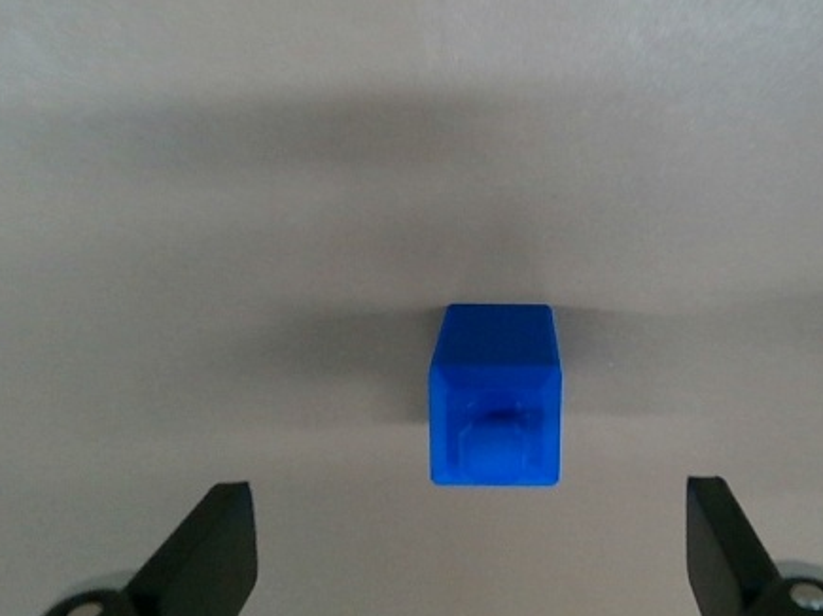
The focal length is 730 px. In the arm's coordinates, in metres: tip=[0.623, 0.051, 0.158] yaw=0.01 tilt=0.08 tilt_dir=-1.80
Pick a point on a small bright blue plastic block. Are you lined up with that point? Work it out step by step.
Small bright blue plastic block: at (496, 365)
Spot straight below the gripper: (508, 274)
Gap right in the picture ~ -0.001 m
Gap up in the picture ~ -0.013 m
Picture right, in the arm's axes = (cos(yaw), sin(yaw)) = (cos(0.01), sin(0.01)) = (1.000, 0.010)
Picture up, in the arm's axes = (-sin(yaw), cos(yaw)) = (-0.010, 1.000)
Move = gap right * picture right + gap up * picture up = -0.001 * (1.000, 0.010) + (-0.013) * (-0.010, 1.000) = (-0.001, -0.013) m
New position = tip + move = (0.623, 0.051) + (-0.001, -0.013) = (0.622, 0.038) m
Distance to move = sqrt((-0.001)**2 + (-0.013)**2) = 0.013 m
Lined up (within 0.02 m)? 0.013 < 0.02, so yes
